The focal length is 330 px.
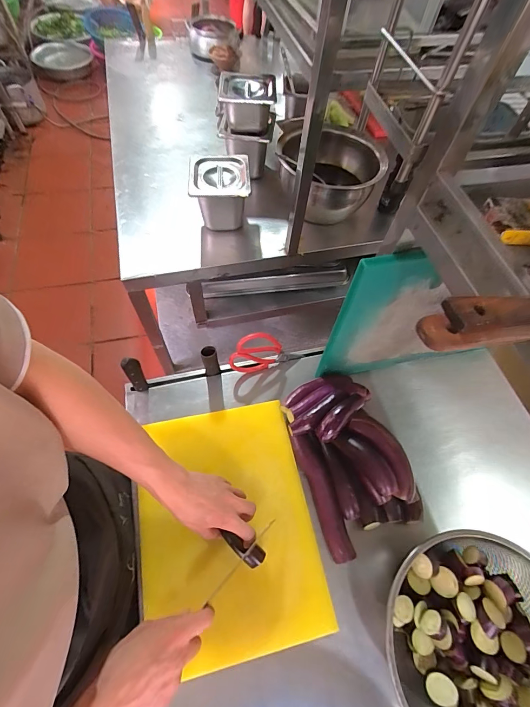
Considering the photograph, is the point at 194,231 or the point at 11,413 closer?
the point at 11,413

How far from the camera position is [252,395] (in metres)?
0.74

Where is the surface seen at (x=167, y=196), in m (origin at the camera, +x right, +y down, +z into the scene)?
(-0.297, -0.478, 1.009)

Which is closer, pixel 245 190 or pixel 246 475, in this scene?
pixel 246 475

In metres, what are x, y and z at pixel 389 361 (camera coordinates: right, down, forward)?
(0.300, 0.019, 0.800)

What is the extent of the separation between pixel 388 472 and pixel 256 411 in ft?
0.90

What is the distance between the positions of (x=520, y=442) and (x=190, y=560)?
0.70 m

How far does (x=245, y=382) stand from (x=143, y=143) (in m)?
0.97

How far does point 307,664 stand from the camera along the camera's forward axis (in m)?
0.53

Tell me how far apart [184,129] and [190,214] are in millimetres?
457

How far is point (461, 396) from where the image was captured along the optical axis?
76.3cm

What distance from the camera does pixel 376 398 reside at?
75.3cm

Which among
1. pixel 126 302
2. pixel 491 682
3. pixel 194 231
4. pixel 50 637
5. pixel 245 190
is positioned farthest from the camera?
pixel 126 302

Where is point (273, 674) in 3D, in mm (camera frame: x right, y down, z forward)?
(13, 506, 524)

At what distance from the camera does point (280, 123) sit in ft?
3.75

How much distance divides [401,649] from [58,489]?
0.60 metres

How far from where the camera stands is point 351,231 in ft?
3.64

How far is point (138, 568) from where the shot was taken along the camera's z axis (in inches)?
22.06

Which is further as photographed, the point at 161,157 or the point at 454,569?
the point at 161,157

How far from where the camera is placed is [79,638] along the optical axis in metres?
0.35

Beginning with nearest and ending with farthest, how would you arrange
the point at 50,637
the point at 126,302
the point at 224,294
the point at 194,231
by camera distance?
the point at 50,637 → the point at 194,231 → the point at 224,294 → the point at 126,302

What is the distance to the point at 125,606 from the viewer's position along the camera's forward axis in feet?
1.66

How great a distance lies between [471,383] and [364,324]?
38.1 cm
